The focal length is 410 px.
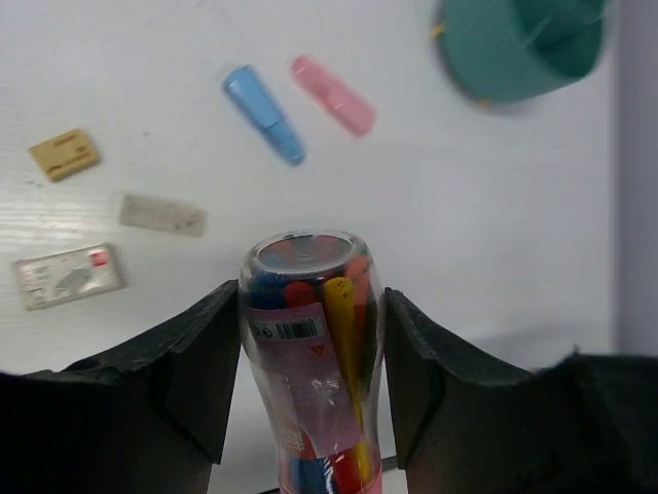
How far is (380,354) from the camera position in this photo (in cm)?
14.6

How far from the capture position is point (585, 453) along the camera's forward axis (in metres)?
0.037

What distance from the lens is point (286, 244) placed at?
0.147 meters

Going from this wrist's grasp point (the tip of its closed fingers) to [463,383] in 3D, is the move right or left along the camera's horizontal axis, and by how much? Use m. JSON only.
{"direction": "right", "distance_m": 0.026}

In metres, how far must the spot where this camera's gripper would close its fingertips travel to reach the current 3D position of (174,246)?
0.180

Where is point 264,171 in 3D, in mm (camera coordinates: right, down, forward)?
(-52, -64, 325)

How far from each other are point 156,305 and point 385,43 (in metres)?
0.307

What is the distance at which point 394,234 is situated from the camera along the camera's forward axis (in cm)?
38.2

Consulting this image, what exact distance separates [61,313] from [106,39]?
0.187 m

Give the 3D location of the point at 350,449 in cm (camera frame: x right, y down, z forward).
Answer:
(0.8, 7.3, 14.8)

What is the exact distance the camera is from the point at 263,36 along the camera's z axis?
1.066 feet

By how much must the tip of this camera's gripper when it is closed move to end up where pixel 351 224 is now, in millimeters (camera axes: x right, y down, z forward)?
(26, -40, 212)

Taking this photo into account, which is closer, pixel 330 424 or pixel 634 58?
pixel 330 424

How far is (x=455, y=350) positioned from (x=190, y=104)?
0.923 ft

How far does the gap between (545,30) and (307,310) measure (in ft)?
1.242

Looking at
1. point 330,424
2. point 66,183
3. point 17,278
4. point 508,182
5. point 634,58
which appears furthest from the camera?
point 634,58

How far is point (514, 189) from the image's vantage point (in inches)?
18.10

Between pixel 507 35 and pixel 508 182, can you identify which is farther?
pixel 508 182

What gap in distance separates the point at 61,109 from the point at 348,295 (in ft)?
0.826

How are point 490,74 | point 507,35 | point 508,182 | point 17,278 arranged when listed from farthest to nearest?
point 508,182 → point 490,74 → point 507,35 → point 17,278

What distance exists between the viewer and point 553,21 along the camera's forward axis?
0.345 metres

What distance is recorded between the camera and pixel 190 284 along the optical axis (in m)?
0.299

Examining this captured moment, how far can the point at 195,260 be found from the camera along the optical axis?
300mm

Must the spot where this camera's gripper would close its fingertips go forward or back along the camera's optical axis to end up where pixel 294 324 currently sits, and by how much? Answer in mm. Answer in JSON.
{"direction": "back", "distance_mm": 26}

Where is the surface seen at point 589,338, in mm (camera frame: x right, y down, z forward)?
(343, 115, 526)

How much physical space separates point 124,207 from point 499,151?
382 millimetres
